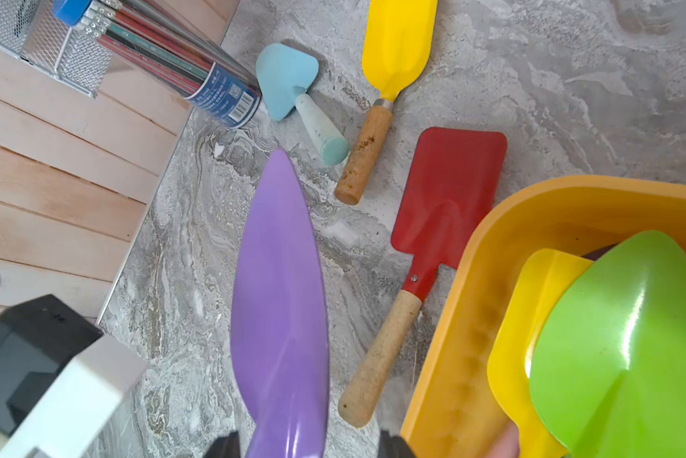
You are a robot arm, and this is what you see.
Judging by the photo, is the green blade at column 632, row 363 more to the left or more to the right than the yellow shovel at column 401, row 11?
right
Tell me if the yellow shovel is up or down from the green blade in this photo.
up
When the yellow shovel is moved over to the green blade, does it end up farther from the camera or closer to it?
closer
